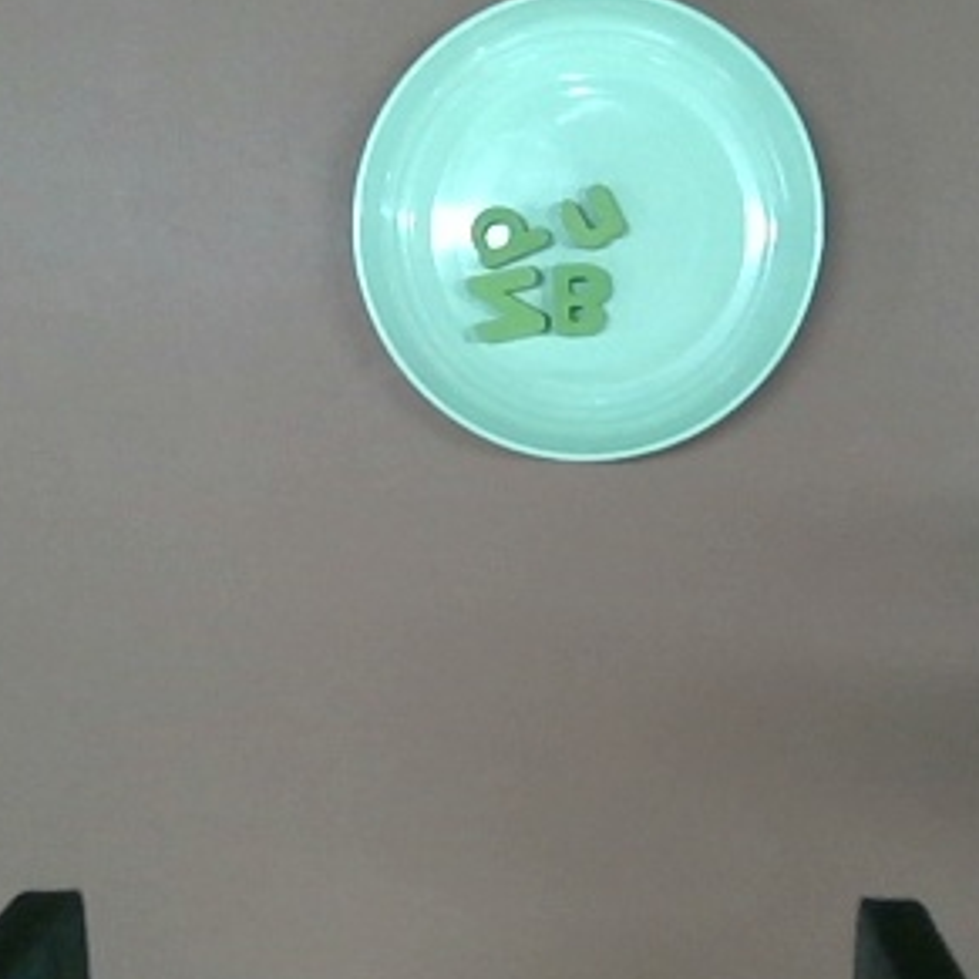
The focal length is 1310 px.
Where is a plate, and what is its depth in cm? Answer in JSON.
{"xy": [590, 210], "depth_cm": 57.1}
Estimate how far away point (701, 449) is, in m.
0.59
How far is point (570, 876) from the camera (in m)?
0.61
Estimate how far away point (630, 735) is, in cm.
60.2
